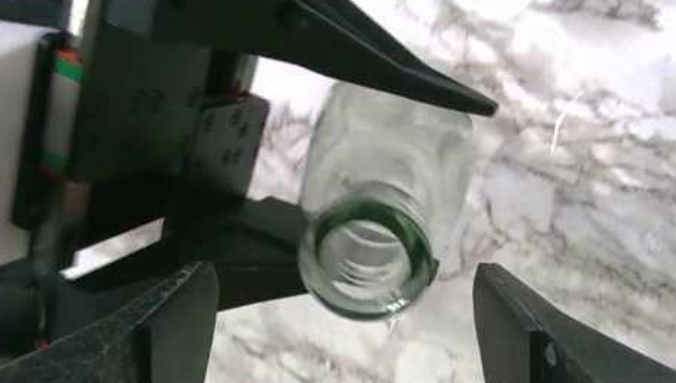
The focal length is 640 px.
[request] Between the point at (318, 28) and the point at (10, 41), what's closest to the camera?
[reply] the point at (10, 41)
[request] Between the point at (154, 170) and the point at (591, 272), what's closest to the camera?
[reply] the point at (154, 170)
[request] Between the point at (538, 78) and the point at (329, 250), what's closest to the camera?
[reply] the point at (329, 250)
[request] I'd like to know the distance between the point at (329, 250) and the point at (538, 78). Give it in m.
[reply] 0.266 meters
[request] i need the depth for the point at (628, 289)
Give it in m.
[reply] 0.336 meters
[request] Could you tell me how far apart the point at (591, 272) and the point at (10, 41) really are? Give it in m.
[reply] 0.304 meters
